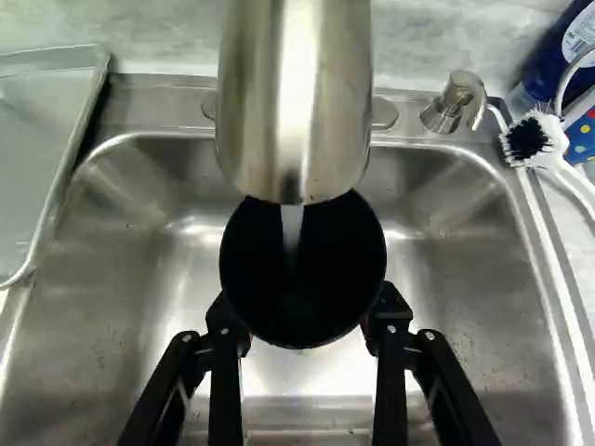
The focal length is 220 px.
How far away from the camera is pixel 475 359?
0.308 metres

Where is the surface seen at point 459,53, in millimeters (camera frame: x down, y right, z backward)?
(-249, 212, -304)

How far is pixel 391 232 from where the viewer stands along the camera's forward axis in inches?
18.05

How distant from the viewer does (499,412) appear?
0.266 metres

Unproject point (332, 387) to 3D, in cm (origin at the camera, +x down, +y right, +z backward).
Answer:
(25.0, 4.0, -35.6)

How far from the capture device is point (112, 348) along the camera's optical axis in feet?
0.960

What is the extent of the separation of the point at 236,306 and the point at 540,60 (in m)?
0.478

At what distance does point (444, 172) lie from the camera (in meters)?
0.321

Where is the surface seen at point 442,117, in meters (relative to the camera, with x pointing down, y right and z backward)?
(-0.153, 0.179, -0.295)

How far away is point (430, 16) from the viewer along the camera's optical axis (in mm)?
268

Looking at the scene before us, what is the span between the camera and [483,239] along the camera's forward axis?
1.026ft

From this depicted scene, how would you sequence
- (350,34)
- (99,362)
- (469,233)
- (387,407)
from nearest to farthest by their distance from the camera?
(350,34), (387,407), (99,362), (469,233)

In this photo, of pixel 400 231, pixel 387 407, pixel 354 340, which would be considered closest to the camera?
pixel 387 407

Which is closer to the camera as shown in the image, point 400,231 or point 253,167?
point 253,167

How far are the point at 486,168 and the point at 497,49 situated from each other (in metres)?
0.170

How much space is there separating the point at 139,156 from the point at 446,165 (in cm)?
42.1

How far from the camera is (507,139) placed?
288 mm

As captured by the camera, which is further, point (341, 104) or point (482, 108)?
point (482, 108)

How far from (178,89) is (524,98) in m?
0.498

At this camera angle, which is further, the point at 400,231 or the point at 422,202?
the point at 400,231

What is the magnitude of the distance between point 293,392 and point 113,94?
50.3 centimetres

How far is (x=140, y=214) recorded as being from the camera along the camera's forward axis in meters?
0.338

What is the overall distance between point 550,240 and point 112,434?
0.584 metres
